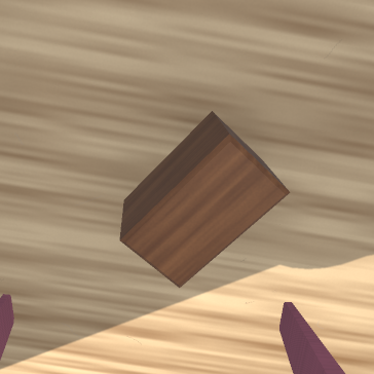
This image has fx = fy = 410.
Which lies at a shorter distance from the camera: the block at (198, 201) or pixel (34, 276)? the block at (198, 201)
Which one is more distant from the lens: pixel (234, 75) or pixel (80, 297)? pixel (80, 297)
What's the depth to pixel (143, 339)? 7.8 inches
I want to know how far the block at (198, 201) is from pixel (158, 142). 1.6 inches
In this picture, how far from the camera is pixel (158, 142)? 6.3 inches
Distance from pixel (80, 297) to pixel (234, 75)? 4.7 inches
